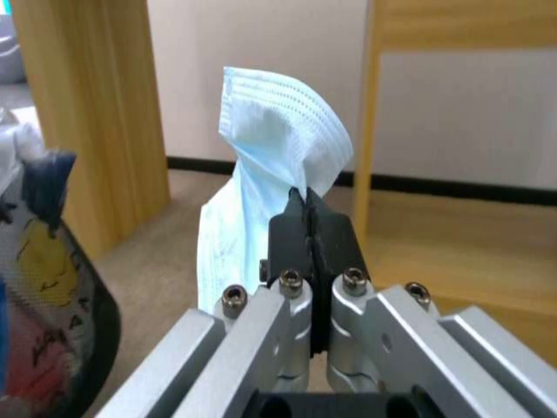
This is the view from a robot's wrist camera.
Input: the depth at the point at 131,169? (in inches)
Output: 35.6 in.
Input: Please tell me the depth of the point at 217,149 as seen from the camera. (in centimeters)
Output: 125.5 cm.
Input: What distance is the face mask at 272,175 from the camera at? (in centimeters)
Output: 16.2 cm.
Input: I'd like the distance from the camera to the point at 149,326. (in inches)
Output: 23.4 in.
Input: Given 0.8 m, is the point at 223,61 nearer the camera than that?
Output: No.
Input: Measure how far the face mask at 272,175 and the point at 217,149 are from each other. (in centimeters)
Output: 114.0 cm.
